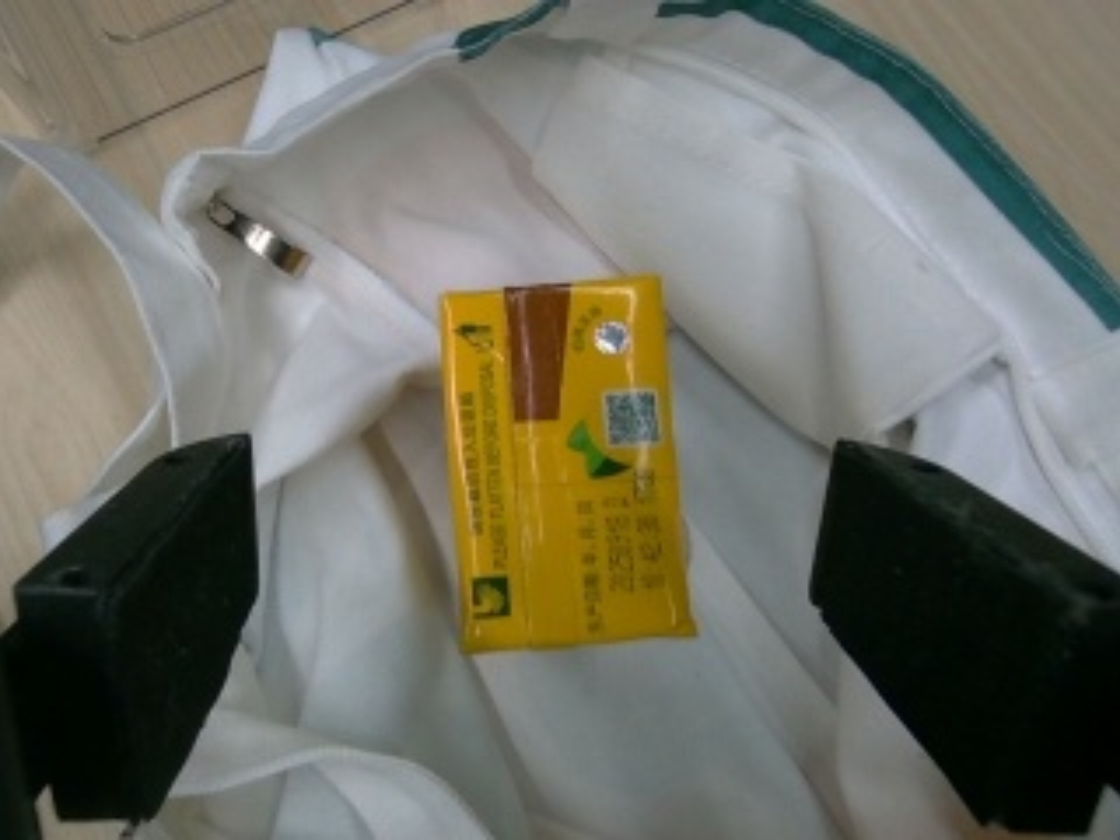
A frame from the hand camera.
**The gripper's maximum opening is 90 millimetres. Is the yellow carton near column 551, row 348 narrow enough to go between the fingers? (Y/N)**
Y.

**Taking the yellow carton near column 551, row 348 as the starting point, is the bag near column 705, row 145 up or down in the frame?**
Up.

**Along the camera's depth axis, is the yellow carton near column 551, row 348 closer or farther than the bag near column 705, row 145?**
Closer.

